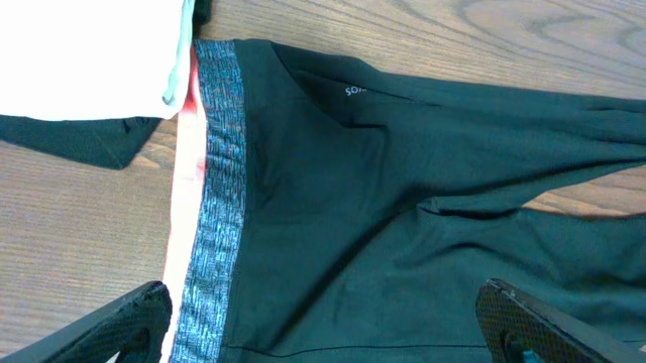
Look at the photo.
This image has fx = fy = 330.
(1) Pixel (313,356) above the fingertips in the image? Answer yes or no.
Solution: No.
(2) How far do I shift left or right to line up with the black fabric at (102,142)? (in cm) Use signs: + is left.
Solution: 18.9
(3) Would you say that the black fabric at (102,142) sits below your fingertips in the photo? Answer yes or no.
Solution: No.
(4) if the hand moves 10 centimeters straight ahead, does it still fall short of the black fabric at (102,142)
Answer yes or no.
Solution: Yes.
